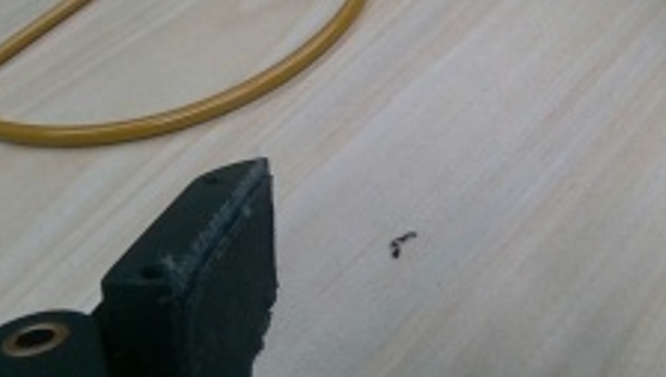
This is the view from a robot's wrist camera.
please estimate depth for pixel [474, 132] 17.0cm
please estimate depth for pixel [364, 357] 14.2cm
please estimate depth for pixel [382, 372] 14.0cm
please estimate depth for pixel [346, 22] 19.7cm
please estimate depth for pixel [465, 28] 19.1cm
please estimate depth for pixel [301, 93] 18.6cm
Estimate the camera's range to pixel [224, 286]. 8.0cm
